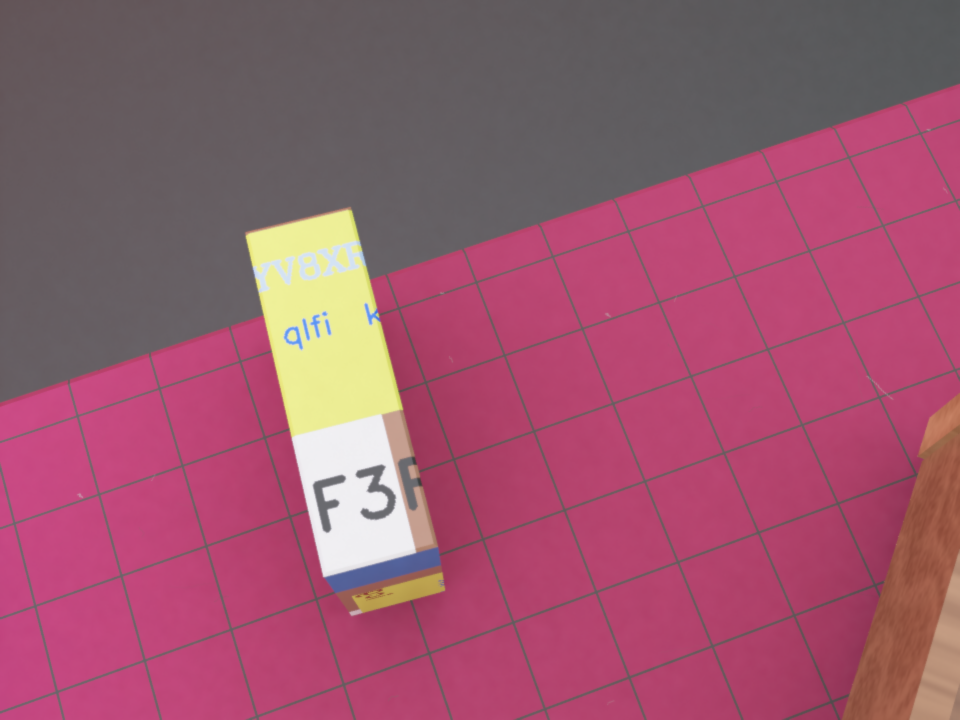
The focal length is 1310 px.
1. Between the point at column 920, row 522 and the point at column 812, row 23, which is at greater depth?
point at column 812, row 23
2. Depth estimate for the point at column 918, row 540, please. I need it in centimetres. Just the number.
33.2
3. Does the point at column 839, row 487 or the box near column 345, row 413 sit farther from the camera?
point at column 839, row 487
4. depth of the point at column 924, row 450
I need it in centimetres. Just the number.
35.4
5. Depth estimate for the point at column 460, row 555, please. I need it in centimetres. Just the number.
36.5
6. Any idea how far the box near column 345, row 413 is from the point at column 839, row 487? I need it in centimetres. Just the number.
15.1
7. depth from camera for the point at column 370, row 558
I need it in centimetres. Just the number.
29.5
8. dist the point at column 924, row 450 to the point at column 812, row 23? I need it in centimetres. Just the number.
124.4
